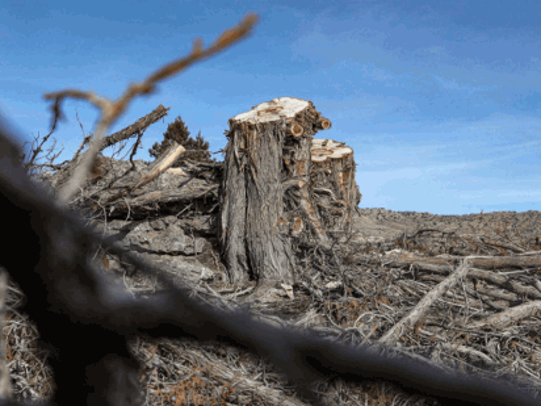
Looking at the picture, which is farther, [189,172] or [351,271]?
[189,172]

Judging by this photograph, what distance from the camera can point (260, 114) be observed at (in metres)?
7.11

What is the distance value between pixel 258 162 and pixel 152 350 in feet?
12.3

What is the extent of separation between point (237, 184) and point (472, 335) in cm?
355

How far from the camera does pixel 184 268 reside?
20.5 feet

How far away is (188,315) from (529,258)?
6.67 metres

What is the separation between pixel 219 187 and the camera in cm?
753

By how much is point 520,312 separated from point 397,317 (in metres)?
1.38

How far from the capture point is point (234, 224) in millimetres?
6650

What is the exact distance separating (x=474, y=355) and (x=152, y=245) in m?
4.75

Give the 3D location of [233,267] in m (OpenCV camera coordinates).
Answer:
(-0.53, 0.91, 6.58)

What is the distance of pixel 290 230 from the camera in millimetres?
6666

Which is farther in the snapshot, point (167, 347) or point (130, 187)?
point (130, 187)

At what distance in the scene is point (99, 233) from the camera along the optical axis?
522mm

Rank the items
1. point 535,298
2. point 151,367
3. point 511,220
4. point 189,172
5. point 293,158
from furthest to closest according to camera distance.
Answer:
point 511,220 → point 189,172 → point 293,158 → point 535,298 → point 151,367

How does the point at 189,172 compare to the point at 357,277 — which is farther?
the point at 189,172

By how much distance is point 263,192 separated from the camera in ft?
21.6

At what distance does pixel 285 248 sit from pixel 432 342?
7.64ft

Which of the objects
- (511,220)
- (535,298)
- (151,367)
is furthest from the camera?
(511,220)

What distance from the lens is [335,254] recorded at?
6.52m

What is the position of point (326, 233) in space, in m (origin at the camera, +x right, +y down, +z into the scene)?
(0.85, 0.47, 7.26)

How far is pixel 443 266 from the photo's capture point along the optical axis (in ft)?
21.1

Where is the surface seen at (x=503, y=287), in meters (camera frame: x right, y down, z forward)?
(2.99, 1.08, 6.17)
